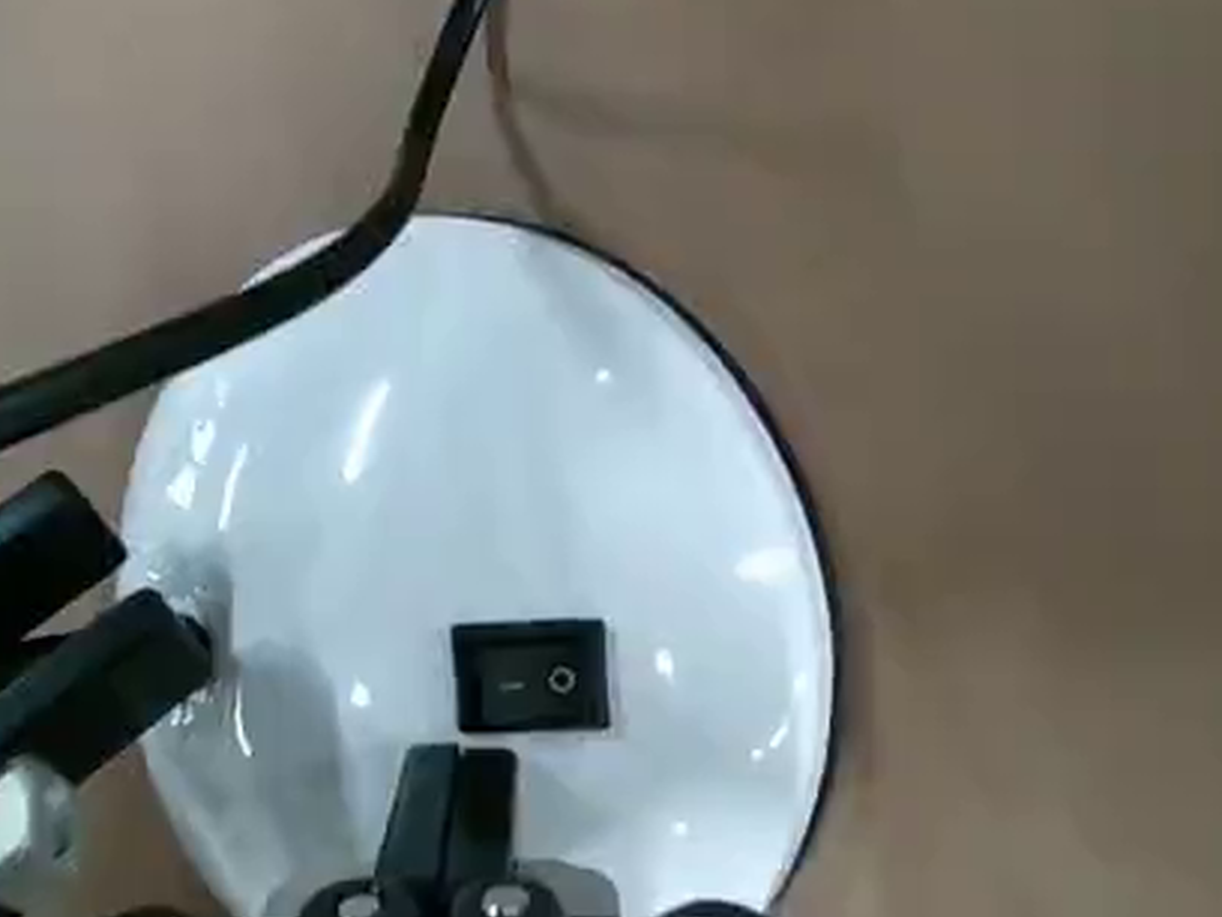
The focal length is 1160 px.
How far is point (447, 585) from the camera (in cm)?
18.5
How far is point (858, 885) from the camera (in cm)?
16.2
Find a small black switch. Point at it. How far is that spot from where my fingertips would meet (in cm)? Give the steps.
Where the fingertips would meet: pixel (470, 801), depth ≈ 15.6 cm
Small black switch: pixel (525, 672), depth ≈ 17.8 cm
Ahead = object depth - fingertip depth = 17.8 - 15.6 = 2.2 cm
Right of the fingertips ≈ 0.7 cm
Down from the fingertips ≈ -1.2 cm
Straight-line distance = √(ahead² + right² + down²) = √(2.2² + 0.7² + (-1.2)²) = 2.6 cm
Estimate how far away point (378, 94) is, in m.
0.20
